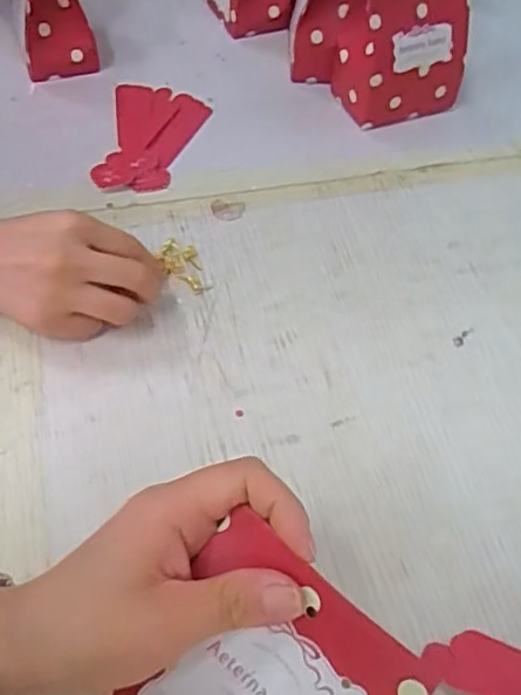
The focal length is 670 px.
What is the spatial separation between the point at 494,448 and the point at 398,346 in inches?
3.50

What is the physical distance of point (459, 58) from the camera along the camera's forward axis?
57.2cm

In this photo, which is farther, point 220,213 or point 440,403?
point 220,213

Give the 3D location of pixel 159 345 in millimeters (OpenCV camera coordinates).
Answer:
(-66, -1, 441)

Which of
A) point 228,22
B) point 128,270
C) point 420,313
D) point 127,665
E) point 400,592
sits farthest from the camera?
point 228,22

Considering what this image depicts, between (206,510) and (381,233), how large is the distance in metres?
0.31

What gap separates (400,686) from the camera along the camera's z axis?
0.757 feet

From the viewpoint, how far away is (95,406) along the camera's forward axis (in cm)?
41.1

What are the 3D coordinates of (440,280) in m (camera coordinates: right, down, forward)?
(0.129, -0.048, 0.484)

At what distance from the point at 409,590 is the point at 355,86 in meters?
0.41

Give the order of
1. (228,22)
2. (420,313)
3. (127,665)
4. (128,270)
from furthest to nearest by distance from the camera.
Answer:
(228,22) → (420,313) → (128,270) → (127,665)

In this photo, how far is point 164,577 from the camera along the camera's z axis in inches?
9.84

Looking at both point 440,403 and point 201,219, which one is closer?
point 440,403

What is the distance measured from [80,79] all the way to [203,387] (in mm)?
352

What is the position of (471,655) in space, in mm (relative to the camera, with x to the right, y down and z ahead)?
(105, 154, 336)

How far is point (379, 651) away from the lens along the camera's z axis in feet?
0.77

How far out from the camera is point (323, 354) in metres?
0.44

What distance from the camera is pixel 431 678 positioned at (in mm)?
229

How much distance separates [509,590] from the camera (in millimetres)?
361

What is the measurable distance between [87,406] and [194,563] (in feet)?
0.58

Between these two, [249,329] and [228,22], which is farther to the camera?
[228,22]

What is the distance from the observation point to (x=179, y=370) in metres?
0.43

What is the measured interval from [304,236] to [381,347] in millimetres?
110
